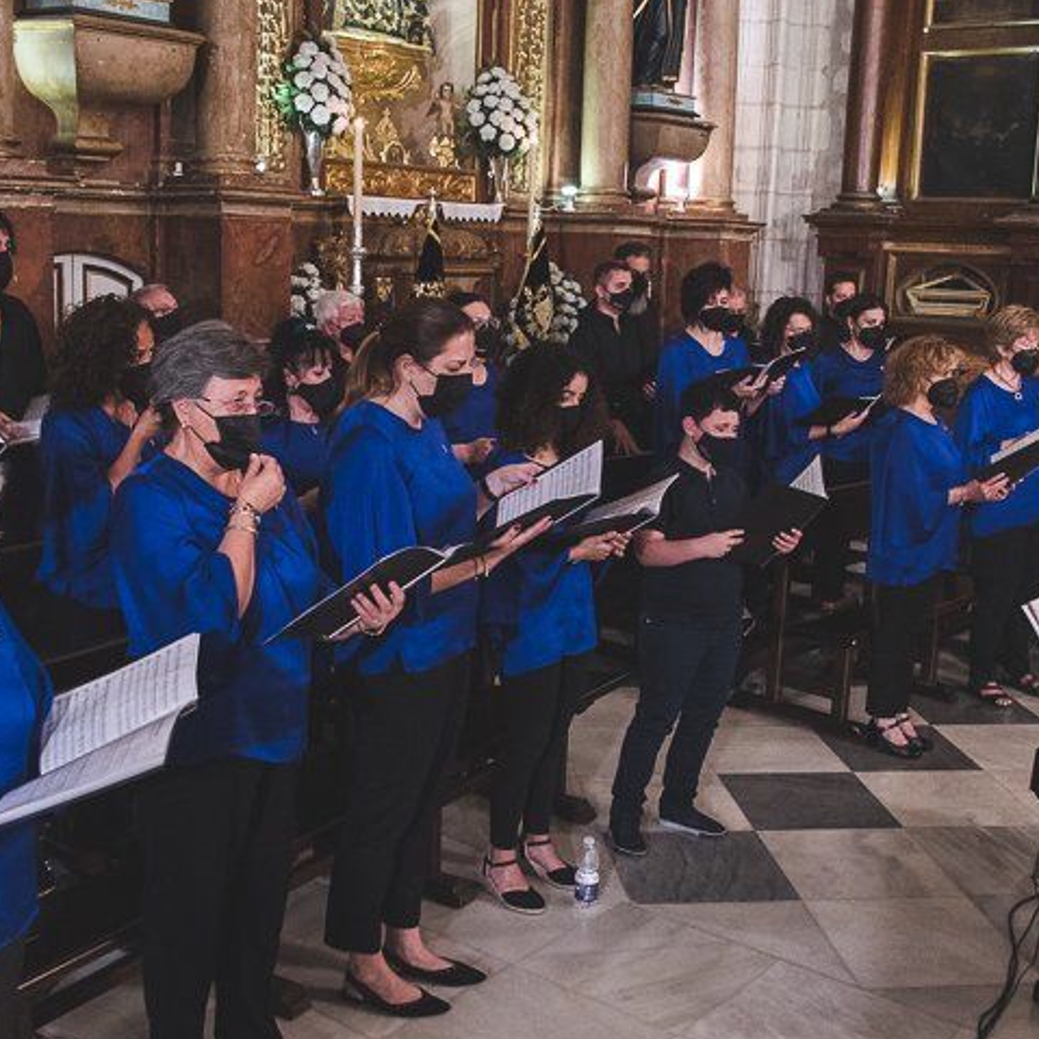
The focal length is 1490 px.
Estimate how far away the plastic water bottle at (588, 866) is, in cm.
484.4
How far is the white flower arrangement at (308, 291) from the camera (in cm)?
811.7
